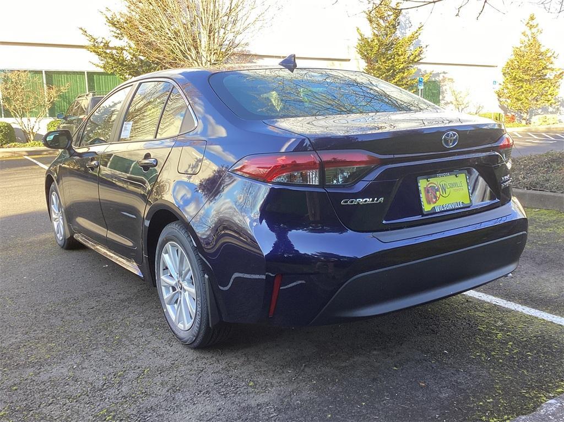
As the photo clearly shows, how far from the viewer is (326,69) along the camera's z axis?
3775mm

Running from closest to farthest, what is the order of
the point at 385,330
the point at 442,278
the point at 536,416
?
the point at 536,416 → the point at 442,278 → the point at 385,330

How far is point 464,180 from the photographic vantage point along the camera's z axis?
2.75 meters

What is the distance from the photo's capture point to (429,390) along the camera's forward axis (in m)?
2.49

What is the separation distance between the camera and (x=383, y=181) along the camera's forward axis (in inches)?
96.6

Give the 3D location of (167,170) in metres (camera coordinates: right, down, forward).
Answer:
(-0.65, -0.23, 3.02)

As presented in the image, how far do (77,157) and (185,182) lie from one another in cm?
194

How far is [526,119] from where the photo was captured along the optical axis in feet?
102

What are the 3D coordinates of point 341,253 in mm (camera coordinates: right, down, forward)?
(266, 191, 2371)

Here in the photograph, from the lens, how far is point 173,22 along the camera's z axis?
16.7m

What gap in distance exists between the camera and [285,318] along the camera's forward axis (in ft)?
8.16

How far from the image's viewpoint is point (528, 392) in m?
2.44

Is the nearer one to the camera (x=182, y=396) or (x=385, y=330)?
(x=182, y=396)

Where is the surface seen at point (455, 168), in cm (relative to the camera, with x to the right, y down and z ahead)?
(87, -22, 269)

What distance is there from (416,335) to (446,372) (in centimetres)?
46

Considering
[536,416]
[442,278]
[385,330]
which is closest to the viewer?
[536,416]

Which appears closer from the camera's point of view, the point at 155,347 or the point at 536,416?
the point at 536,416

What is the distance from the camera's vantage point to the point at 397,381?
2594 millimetres

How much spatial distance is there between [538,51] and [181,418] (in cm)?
3164

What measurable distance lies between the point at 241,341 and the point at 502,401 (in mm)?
1425

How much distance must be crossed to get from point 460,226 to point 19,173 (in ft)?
38.6

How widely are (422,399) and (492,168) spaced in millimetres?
1277
